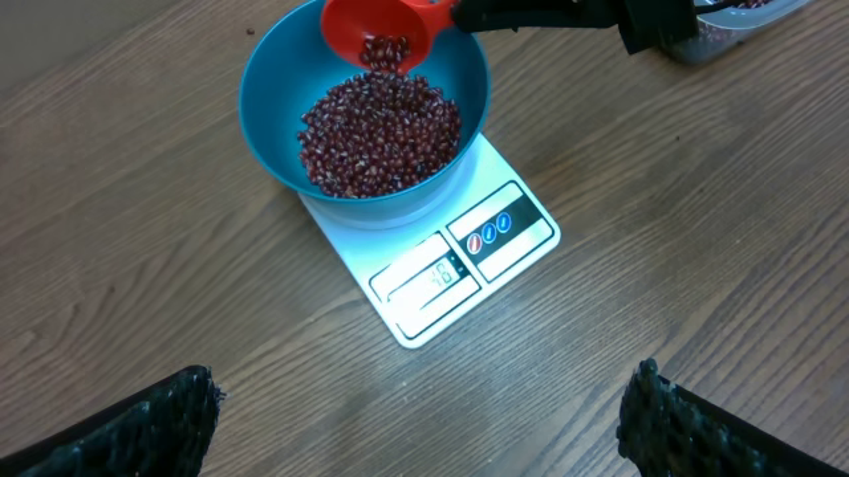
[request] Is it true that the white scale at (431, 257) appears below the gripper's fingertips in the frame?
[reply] No.
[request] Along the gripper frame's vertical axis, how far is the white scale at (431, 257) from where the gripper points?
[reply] Down 8.6 centimetres.
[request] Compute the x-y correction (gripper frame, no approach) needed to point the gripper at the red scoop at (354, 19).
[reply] Left 4.8 centimetres, up 7.9 centimetres.
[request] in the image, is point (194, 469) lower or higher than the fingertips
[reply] Lower.
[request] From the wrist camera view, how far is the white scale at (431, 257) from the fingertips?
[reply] Approximately 23.7 centimetres.
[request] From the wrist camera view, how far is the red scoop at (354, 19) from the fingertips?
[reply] Approximately 27.4 centimetres.
